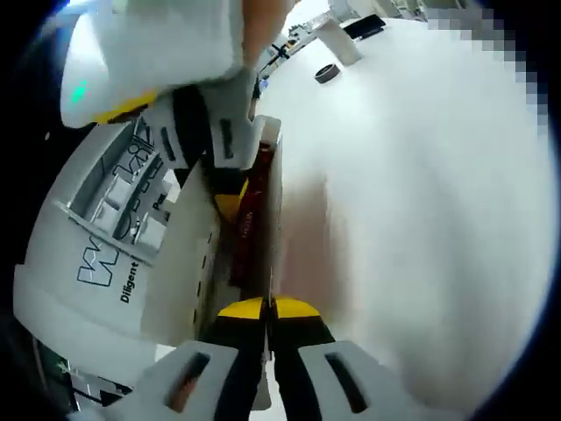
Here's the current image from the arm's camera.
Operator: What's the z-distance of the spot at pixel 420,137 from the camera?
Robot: 15.1 cm
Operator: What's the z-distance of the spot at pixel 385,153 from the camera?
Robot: 18.4 cm
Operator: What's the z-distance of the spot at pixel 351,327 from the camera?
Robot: 13.0 cm
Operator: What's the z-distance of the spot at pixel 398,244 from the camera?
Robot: 13.5 cm
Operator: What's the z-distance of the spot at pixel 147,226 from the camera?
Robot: 150.0 cm
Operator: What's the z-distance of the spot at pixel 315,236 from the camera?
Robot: 21.5 cm
